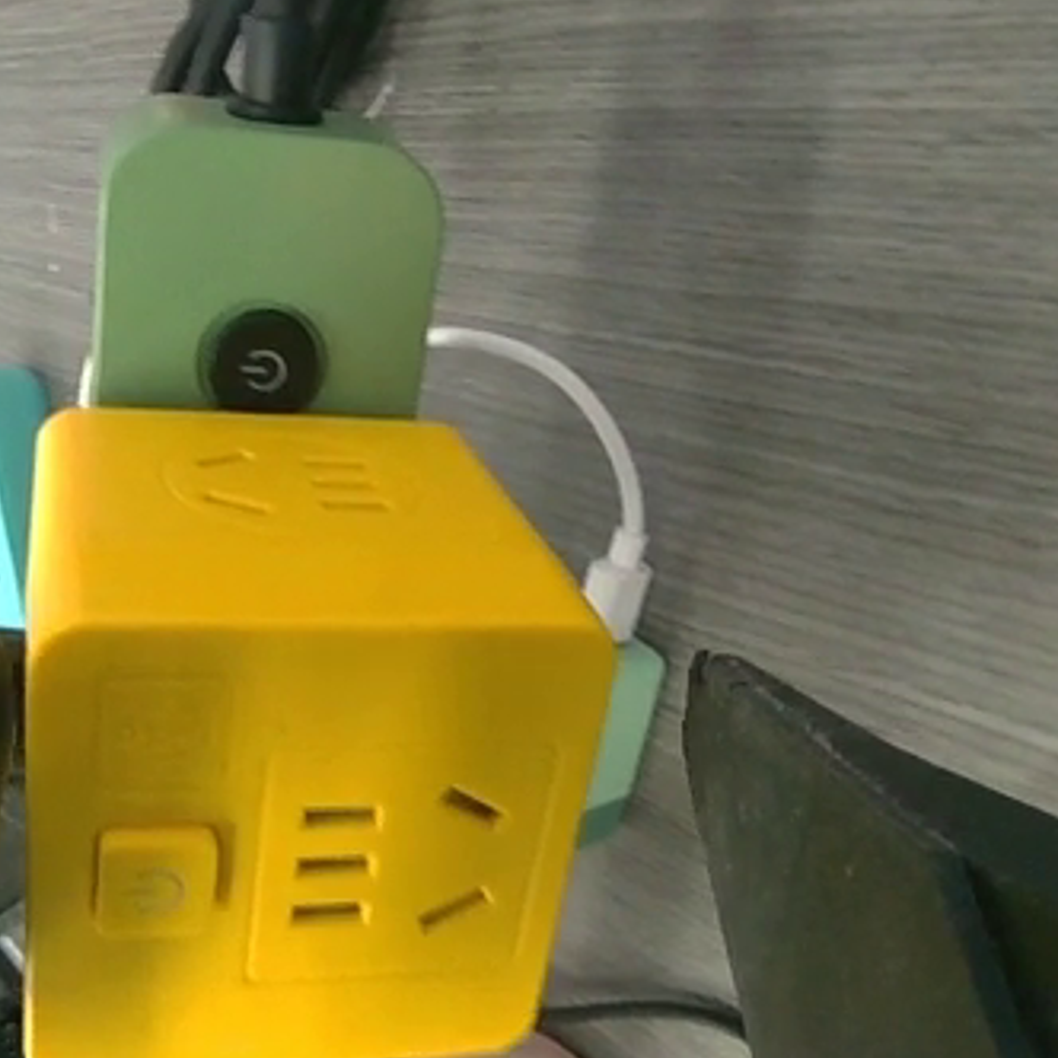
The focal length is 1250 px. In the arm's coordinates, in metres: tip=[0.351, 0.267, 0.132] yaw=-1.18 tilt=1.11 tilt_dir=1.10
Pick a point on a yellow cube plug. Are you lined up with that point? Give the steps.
Yellow cube plug: pixel (297, 737)
Spot straight below the gripper: (864, 584)
Offset right in the picture ≈ 0.022 m (measured in the arm's xy plane; from this camera angle, the point appears left of the landing spot)
Offset up in the picture ≈ 0.002 m
Picture right, in the arm's axes = (cos(yaw), sin(yaw)) = (cos(-1.18), sin(-1.18)) = (0.381, -0.925)
Picture up, in the arm's axes = (-sin(yaw), cos(yaw)) = (0.925, 0.381)
Move = offset right × picture right + offset up × picture up = 0.022 × (0.381, -0.925) + 0.002 × (0.925, 0.381) = (0.010, -0.020) m
New position = tip + move = (0.351, 0.267) + (0.010, -0.020) = (0.361, 0.247) m
Distance to move = √(0.010² + (-0.020)²) = 0.022 m
Lined up (within 0.02 m)? 0.022 ≥ 0.02, so no
